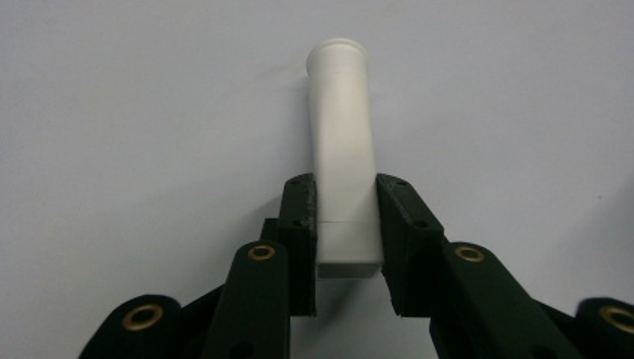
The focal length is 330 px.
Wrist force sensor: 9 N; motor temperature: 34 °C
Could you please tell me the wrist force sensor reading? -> The wrist force sensor reads 9 N.
Which is at less depth: the point at (102, 129) or the point at (385, 308)? Tell me briefly. -> The point at (385, 308) is closer.
Need depth of the white tube @ (341, 142) from the camera. Give it in millimetres. Tell me briefly. -> Its depth is about 102 millimetres.
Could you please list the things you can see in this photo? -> White tube-like object, black gripper jaws, pale plain surface
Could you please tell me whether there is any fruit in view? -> No, there is no fruit in view.
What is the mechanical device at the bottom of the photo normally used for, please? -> Grasping and holding objects
distance camera the point at (362, 174)
Give it in millimetres. Tell me briefly. -> Approximately 99 millimetres.
